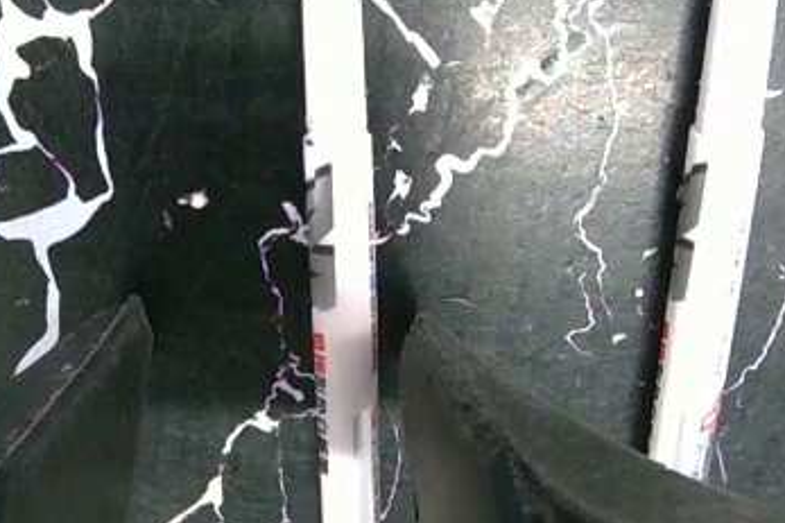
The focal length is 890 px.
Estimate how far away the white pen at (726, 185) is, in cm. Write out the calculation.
Physical span: about 1.0 cm
Opposite edges: (684, 179), (755, 190)
Apparent span = sqrt((755 - 684)^2 + (190 - 179)^2) = 72 px
Distance = focal length * physical span / apparent span = 890 * 1.0 / 72 = 12.4 cm
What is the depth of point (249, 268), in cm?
14.5
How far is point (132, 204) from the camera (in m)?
0.140
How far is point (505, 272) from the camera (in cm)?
14.5
